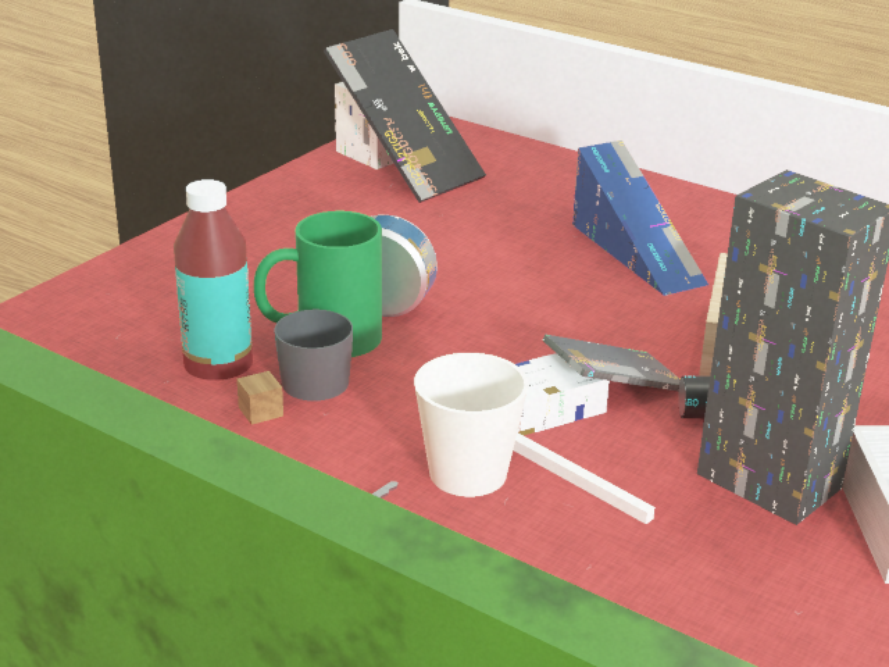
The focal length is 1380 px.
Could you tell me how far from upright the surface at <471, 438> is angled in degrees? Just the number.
9
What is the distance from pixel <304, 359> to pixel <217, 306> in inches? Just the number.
3.2
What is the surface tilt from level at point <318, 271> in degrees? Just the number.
90
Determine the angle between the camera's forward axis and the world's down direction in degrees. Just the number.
60
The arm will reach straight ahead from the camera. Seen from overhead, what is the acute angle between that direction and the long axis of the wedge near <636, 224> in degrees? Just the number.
27
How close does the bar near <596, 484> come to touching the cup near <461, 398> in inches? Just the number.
0.6
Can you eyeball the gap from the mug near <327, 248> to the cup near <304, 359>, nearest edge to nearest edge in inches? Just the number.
0.3
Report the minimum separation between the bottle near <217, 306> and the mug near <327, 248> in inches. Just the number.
0.4
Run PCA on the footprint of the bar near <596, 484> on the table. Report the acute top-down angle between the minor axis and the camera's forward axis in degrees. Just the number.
44
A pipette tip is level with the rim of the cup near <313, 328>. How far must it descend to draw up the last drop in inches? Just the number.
1.7
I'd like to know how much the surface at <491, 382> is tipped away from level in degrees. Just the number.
81
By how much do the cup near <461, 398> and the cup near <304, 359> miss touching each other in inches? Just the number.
4.0
